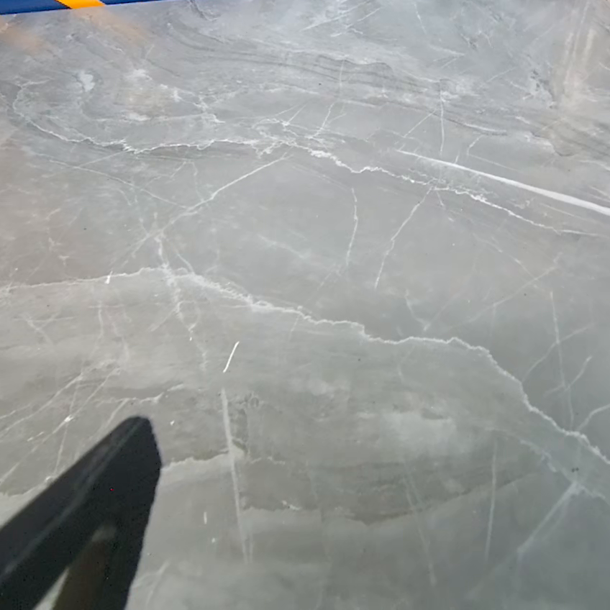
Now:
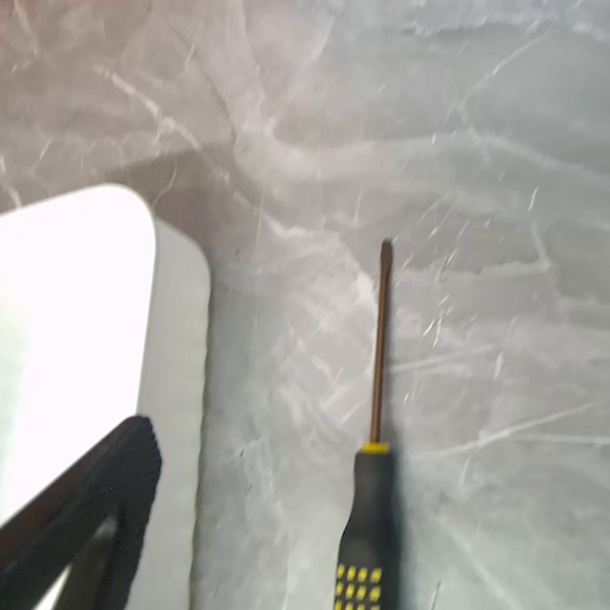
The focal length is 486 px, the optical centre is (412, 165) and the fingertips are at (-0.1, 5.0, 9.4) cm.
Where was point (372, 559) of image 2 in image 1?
out of view
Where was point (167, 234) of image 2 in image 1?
out of view
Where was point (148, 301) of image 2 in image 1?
out of view
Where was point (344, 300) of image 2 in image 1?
out of view
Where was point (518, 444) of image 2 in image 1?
out of view
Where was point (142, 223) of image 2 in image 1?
out of view
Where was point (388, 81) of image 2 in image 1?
[65, 205]
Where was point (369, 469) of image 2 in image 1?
out of view
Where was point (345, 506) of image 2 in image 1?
out of view
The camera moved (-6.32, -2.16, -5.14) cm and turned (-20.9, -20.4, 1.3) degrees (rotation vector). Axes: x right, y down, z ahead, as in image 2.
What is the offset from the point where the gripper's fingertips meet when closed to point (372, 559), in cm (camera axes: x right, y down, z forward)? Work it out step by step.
Match in image 1: out of view, so can't triangulate
Depth ≈ 20.3 cm
Right of the camera ≈ -1.6 cm
Down from the camera ≈ 15.5 cm
From the fingertips = (right, down, depth) - fingertips = (-1.6, 15.5, 20.3) - (-0.1, 5.0, 9.4) = (-1.5, 10.5, 10.9) cm
Would the fingertips close on that exact spot? no
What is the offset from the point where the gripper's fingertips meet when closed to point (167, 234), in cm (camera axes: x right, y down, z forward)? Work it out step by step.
Match in image 1: out of view, so can't triangulate
Depth ≈ 27.0 cm
Right of the camera ≈ -13.6 cm
Down from the camera ≈ 3.6 cm
From the fingertips = (right, down, depth) - fingertips = (-13.6, 3.6, 27.0) - (-0.1, 5.0, 9.4) = (-13.5, -1.4, 17.6) cm
Would the fingertips close on that exact spot? no
